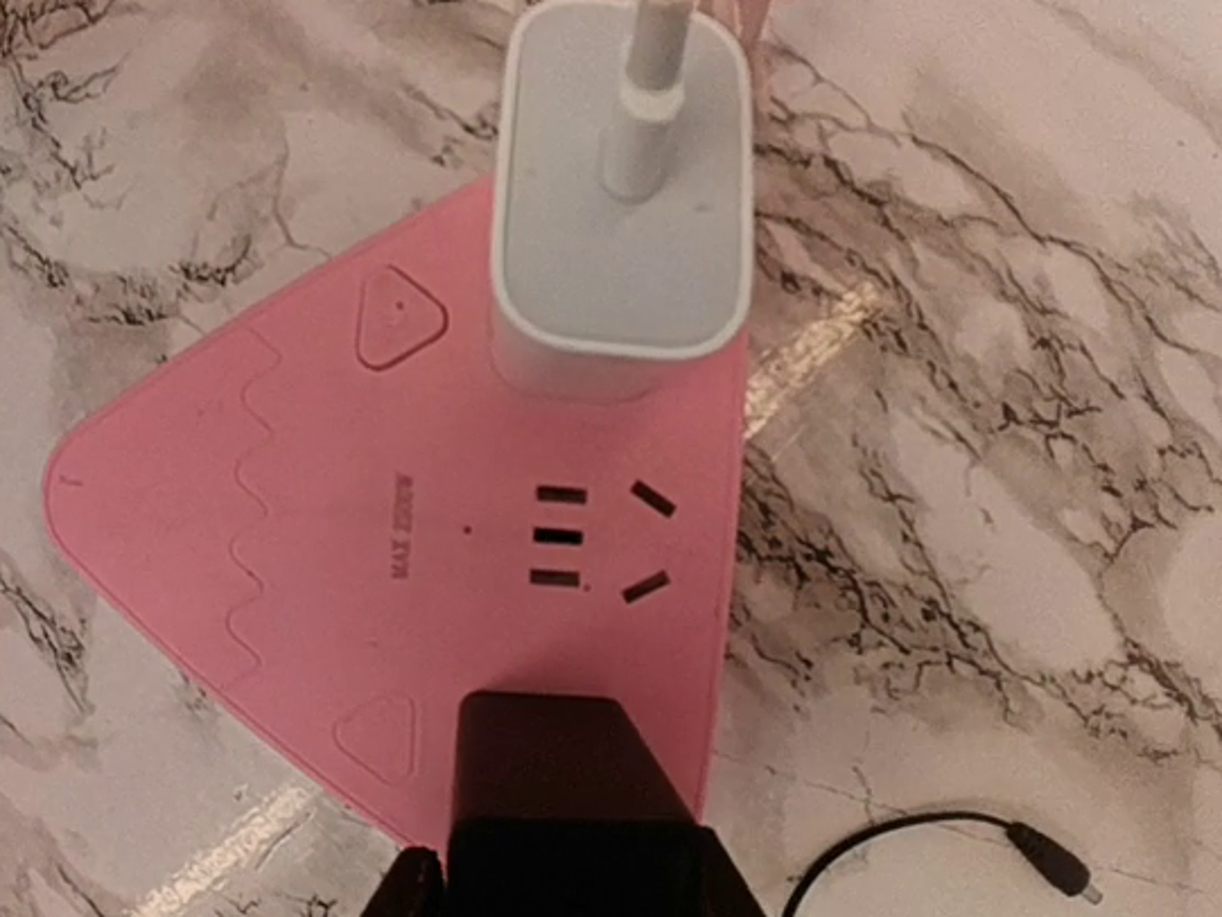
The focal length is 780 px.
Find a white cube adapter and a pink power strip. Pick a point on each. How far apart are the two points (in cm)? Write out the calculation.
White cube adapter: at (617, 292), depth ≈ 7.7 cm
Pink power strip: at (360, 534), depth ≈ 11.6 cm
Gap in the image plane ≈ 4.4 cm
Depth gap = 11.6 - 7.7 = 3.9 cm
Total distance = √(gap in the image plane² + depth gap²) = √(4.4² + 3.9²) = 5.9 cm
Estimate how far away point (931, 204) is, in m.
0.143
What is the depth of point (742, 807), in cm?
14.7
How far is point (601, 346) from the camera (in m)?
0.077
